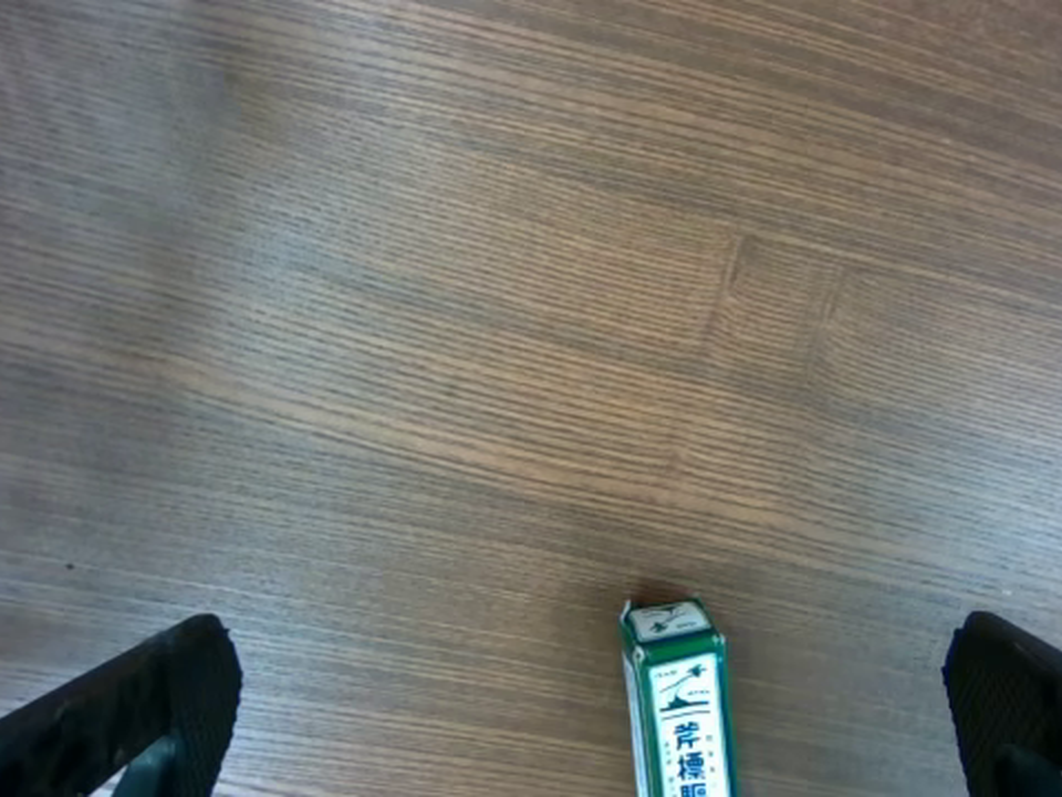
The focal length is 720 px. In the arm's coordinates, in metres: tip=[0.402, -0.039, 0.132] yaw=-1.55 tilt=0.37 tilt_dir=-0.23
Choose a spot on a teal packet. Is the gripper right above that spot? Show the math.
Teal packet: pixel (675, 649)
Where the gripper would land: (552, 459)
Error right in the picture ≈ 0.038 m
Error up in the picture ≈ -0.055 m
Picture right, in the arm's axes = (cos(yaw), sin(yaw)) = (cos(-1.55), sin(-1.55)) = (0.021, -1.000)
Picture up, in the arm's axes = (-sin(yaw), cos(yaw)) = (1.000, 0.021)
Move = error right × picture right + error up × picture up = 0.038 × (0.021, -1.000) + (-0.055) × (1.000, 0.021) = (-0.054, -0.039) m
Goal = tip + move = (0.402, -0.039) + (-0.054, -0.039) = (0.348, -0.078) m
Distance to move = √((-0.054)² + (-0.039)²) = 0.067 m
Lined up (within 0.02 m)? 0.067 ≥ 0.02, so no
